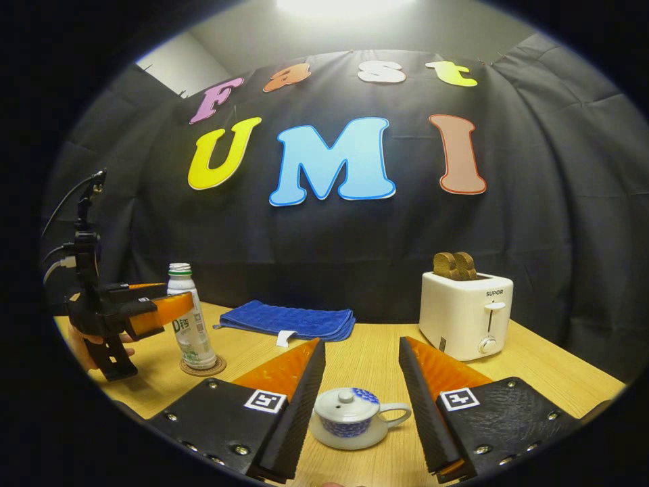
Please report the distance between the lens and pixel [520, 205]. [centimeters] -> 42.2 centimeters
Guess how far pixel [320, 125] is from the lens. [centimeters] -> 60.5 centimeters
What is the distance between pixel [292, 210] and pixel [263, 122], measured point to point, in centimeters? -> 43.4 centimeters
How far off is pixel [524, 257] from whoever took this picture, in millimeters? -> 411 millimeters
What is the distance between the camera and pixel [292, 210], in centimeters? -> 60.4 centimeters
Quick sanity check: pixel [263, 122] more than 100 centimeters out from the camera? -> no
